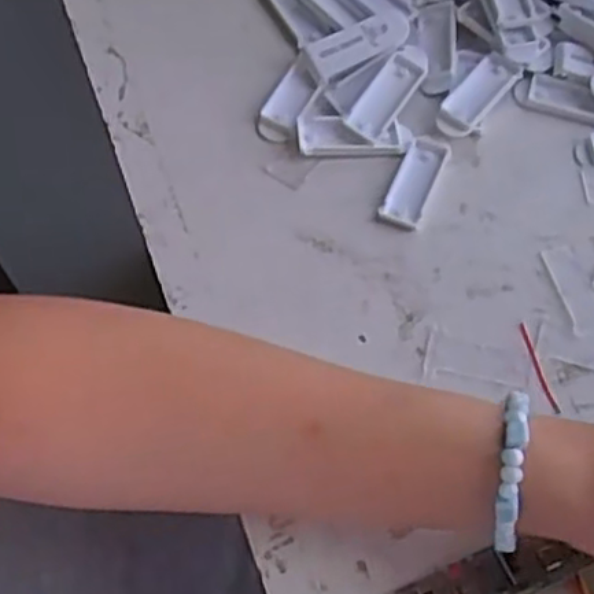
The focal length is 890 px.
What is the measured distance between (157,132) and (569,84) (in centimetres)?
21.8

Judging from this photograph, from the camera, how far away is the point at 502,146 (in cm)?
45.6

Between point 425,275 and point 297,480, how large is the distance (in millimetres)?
140

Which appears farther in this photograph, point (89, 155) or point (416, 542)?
point (89, 155)

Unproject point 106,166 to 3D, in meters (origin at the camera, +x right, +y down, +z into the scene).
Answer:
(-0.418, -0.288, 2.027)

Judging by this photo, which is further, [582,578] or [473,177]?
[473,177]

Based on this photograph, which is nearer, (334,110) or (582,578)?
(582,578)

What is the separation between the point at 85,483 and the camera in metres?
0.337

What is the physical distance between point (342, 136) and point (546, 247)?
4.62 inches

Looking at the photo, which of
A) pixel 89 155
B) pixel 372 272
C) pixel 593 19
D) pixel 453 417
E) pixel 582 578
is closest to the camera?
pixel 453 417

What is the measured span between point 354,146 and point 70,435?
0.700ft

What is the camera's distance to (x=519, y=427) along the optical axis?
0.296m

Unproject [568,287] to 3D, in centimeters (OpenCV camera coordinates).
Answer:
(12.9, -0.5, 41.4)

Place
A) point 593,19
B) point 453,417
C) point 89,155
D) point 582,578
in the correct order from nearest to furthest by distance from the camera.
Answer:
point 453,417 < point 582,578 < point 593,19 < point 89,155

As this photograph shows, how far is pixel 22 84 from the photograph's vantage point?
1.943 metres

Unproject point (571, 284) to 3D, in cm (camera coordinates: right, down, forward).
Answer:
(13.1, -0.6, 41.4)

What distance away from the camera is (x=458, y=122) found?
0.454 meters

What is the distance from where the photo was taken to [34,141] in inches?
79.47

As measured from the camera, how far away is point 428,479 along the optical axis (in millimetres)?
307

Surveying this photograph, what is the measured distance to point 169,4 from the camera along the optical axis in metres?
0.512

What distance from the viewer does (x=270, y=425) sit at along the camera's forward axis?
31.2 cm

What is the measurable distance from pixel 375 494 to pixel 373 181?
182 mm

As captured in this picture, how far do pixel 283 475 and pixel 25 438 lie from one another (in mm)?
90
